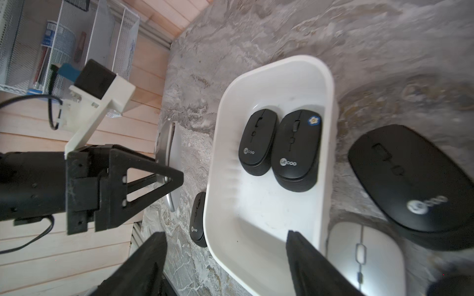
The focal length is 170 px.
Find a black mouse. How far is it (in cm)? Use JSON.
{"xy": [295, 152], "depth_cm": 20.1}
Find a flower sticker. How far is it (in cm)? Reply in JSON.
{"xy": [315, 120], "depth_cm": 19.9}
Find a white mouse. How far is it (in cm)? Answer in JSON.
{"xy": [364, 254], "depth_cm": 15.1}
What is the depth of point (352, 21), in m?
0.20
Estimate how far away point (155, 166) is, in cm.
16.3
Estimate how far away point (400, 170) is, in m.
0.14
